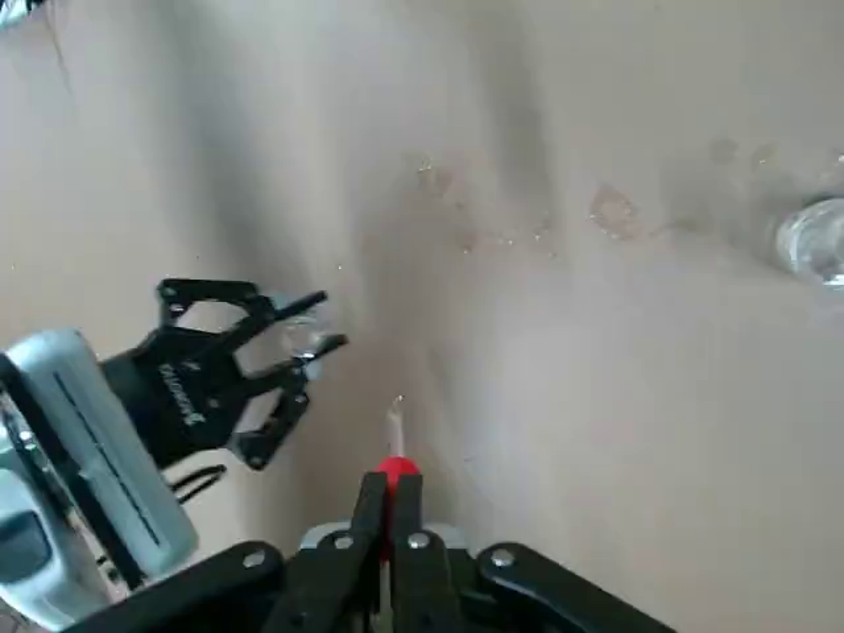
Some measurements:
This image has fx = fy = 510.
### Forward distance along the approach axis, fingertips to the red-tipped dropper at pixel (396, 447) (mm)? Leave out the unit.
345

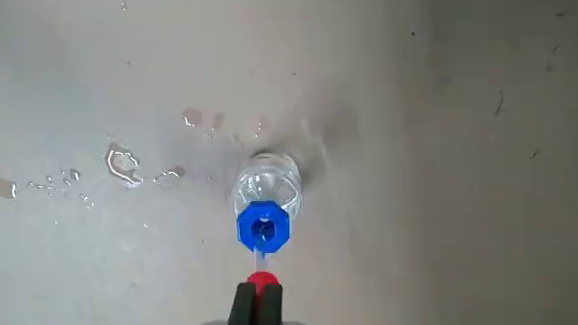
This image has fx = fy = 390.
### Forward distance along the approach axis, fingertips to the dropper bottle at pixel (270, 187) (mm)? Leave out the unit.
132

